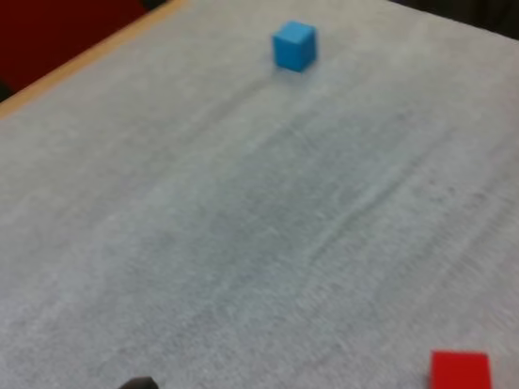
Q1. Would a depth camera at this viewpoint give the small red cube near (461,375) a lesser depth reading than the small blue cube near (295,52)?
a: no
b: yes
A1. b

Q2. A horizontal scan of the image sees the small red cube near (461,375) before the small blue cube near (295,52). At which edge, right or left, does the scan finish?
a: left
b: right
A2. a

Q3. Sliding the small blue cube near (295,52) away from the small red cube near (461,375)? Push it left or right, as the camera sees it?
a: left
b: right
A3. a

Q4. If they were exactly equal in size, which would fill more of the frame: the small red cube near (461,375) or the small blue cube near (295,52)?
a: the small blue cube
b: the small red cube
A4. b

